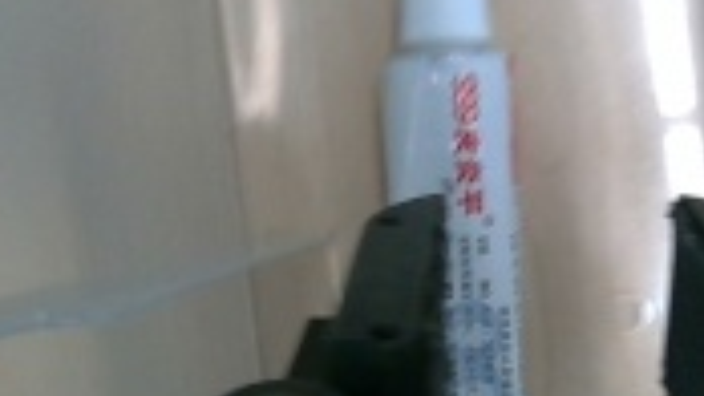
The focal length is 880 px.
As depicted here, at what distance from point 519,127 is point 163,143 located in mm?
65

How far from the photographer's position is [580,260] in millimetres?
157

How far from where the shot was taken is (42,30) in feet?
0.56

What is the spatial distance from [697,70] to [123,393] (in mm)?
121

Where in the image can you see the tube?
[463, 216]

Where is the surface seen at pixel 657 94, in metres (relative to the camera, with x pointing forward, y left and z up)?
(0.154, -0.055, 0.019)

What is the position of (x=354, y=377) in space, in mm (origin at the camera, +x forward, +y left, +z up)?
(75, 0, -15)

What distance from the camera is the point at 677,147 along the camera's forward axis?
15.3cm

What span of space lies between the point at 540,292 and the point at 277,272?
0.05 metres

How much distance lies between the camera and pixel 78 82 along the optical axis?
0.17 metres

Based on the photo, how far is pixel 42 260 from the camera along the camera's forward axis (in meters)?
0.17

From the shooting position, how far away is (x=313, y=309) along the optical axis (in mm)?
164

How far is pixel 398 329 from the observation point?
0.08m

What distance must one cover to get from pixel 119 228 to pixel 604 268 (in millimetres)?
89

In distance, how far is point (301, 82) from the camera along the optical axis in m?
0.16
